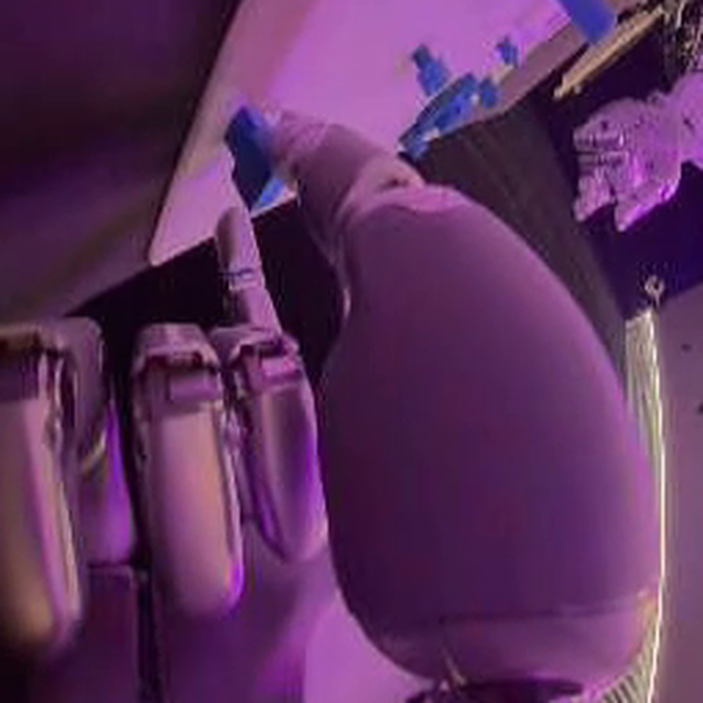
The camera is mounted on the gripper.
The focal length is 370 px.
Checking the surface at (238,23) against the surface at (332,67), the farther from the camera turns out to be the surface at (332,67).
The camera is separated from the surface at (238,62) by 8.8 centimetres.
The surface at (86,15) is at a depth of 5.0 centimetres.
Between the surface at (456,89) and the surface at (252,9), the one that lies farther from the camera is the surface at (456,89).
